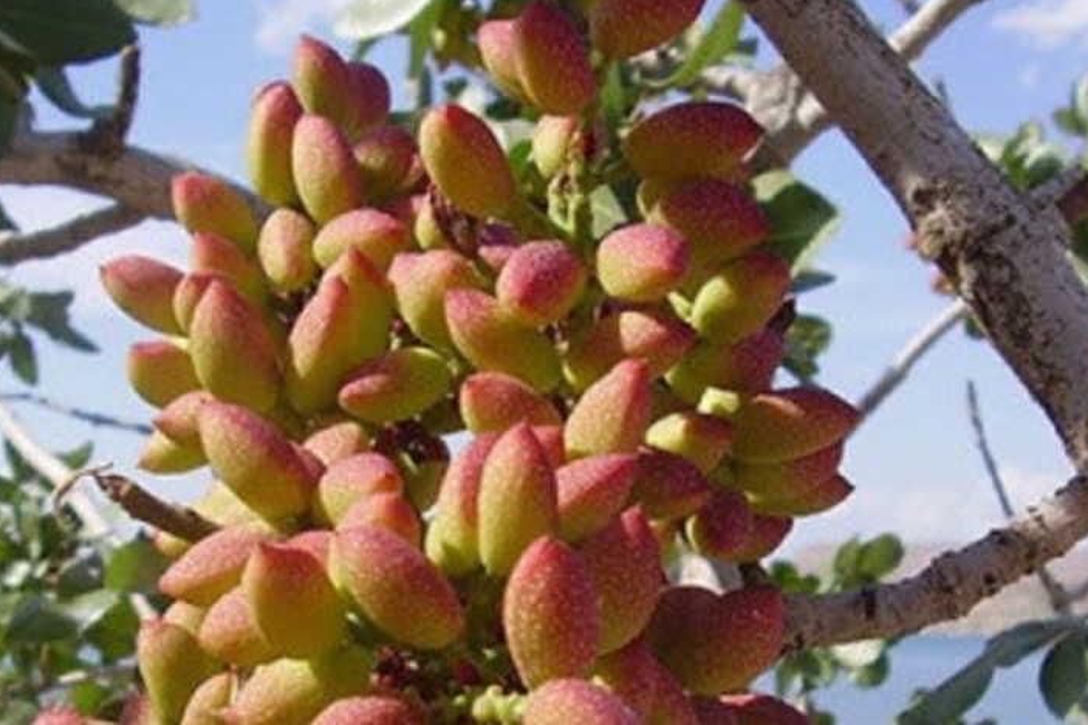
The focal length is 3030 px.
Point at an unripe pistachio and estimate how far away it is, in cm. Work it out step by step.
Location: (550, 614)
Edges: (548, 536), (550, 679)
Apparent size = √((550 - 548)² + (679 - 536)²) = 143 px
Actual size ≈ 2.0 cm
Distance from the camera = focal length · actual size / apparent size = 3030 · 2.0 / 143 = 42.4 cm
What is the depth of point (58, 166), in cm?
70.0
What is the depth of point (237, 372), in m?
0.481
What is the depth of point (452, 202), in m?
0.492
